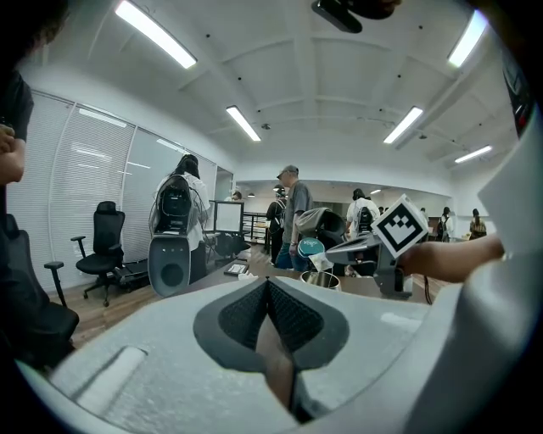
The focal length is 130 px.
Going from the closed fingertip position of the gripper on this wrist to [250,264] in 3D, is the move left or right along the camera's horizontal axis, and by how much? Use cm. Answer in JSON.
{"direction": "left", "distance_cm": 13.7}

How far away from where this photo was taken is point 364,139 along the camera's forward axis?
10.266 ft

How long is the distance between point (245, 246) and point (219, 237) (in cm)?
50.3

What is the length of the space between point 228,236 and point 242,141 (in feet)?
11.149

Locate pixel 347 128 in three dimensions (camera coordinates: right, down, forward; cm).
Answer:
(227.9, -258.8, 299.7)

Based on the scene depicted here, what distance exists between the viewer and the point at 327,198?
477.9 cm

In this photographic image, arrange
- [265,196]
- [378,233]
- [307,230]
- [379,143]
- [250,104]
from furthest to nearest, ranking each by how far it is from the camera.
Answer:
[265,196]
[379,143]
[250,104]
[307,230]
[378,233]

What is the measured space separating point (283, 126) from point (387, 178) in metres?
3.557

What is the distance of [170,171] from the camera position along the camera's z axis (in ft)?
6.685

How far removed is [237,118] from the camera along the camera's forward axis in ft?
6.654

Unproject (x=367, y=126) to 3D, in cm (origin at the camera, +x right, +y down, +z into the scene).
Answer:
(277.3, -254.2, 266.2)

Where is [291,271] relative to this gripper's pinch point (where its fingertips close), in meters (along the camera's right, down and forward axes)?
(0.127, 0.301, 0.656)

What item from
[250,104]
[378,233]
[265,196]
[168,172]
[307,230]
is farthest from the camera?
[265,196]

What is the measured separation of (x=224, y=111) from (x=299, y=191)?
3.109 meters

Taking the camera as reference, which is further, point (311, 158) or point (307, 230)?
point (311, 158)

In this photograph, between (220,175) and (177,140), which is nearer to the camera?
(177,140)

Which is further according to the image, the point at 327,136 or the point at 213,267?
the point at 327,136

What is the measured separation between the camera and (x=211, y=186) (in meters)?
3.225

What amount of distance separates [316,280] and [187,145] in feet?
10.724

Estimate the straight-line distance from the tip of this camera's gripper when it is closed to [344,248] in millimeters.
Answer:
181

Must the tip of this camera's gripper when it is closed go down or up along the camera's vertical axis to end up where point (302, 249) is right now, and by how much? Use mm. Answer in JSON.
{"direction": "down", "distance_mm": 47}

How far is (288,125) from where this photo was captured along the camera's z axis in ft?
10.795

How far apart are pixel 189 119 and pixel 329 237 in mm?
3459

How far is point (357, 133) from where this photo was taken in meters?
3.066

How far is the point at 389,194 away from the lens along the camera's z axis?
3956mm

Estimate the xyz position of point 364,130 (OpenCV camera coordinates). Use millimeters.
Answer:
(2798, -2531, 2869)

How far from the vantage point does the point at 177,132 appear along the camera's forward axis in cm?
200.4
